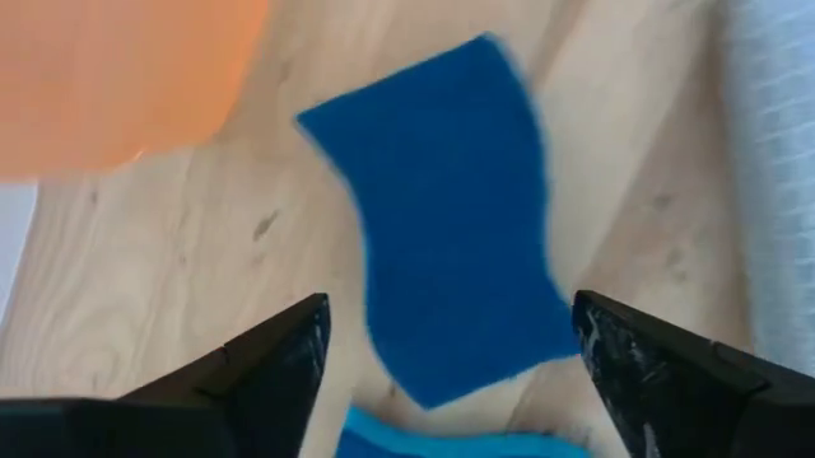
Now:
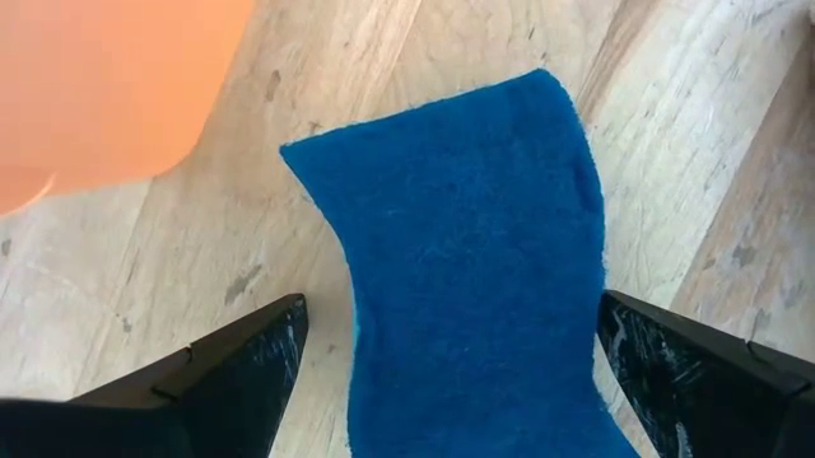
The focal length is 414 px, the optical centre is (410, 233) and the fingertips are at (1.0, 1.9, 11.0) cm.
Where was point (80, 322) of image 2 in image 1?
[149, 254]
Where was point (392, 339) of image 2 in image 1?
[392, 257]
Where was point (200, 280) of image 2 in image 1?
[234, 223]
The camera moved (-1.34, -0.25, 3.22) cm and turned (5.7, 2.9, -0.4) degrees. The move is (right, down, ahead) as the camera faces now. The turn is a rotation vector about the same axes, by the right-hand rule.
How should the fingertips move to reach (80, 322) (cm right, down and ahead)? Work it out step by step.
Match in image 1: (149, 254)
Lens distortion: small
With the camera's turn undone = (149, 254) rotated by (-5.7, -2.9, 0.4) degrees = (116, 295)
Parallax in x = 116 - 80 = 36 px
Pixels from centre = 116 - 410 = -294 px
Depth = (focal length · move right - pixels from centre · move ahead) / parallax = (414 · (-1.34) - (-294) · 3.22) / 36 = (-554.76 - (-946.68)) / 36 = 391.92 / 36 = 10.9 cm
Right of the camera = (x - centre x) · depth / focal length = (80 - 410) · 10.9 / 414 = -8.7 cm
Down from the camera = (y - centre y) · depth / focal length = (322 - 233) · 10.9 / 414 = 2.3 cm
From the fingertips = (right, down, depth) - fingertips = (-8.7, 2.3, 10.9) - (1.0, 1.9, 11.0) = (-9.7, 0.4, -0.1) cm
If I closed now, would that point be between the fingertips? no
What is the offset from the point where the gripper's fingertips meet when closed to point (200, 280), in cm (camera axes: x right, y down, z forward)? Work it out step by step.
Match in image 1: (234, 223)
Lens distortion: small
With the camera's turn undone = (234, 223) rotated by (-5.7, -2.9, 0.4) degrees = (208, 263)
Parallax in y = 263 - 280 = -17 px
Pixels from centre = 263 - 233 = 30 px
Depth = (focal length · move down - pixels from centre · move ahead) / parallax = (414 · (-0.25) - 30 · 3.22) / (-17) = (-103.5 - 96.6) / (-17) = -200.1 / (-17) = 11.8 cm
Right of the camera = (x - centre x) · depth / focal length = (200 - 410) · 11.8 / 414 = -6.0 cm
Down from the camera = (y - centre y) · depth / focal length = (280 - 233) · 11.8 / 414 = 1.3 cm
From the fingertips = (right, down, depth) - fingertips = (-6.0, 1.3, 11.8) - (1.0, 1.9, 11.0) = (-7.0, -0.6, 0.8) cm
If I closed now, would that point be between the fingertips? no
